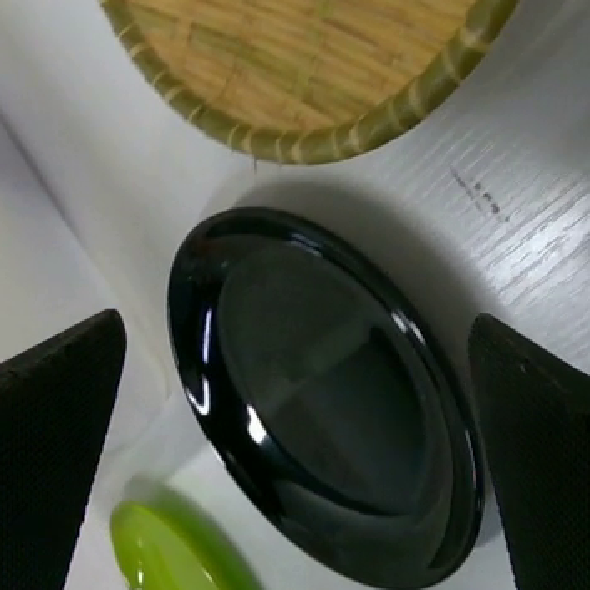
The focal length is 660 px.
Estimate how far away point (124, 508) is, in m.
0.408
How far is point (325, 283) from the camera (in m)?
0.217
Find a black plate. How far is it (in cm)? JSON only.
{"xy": [326, 396], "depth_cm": 23.9}
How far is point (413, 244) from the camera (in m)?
0.196
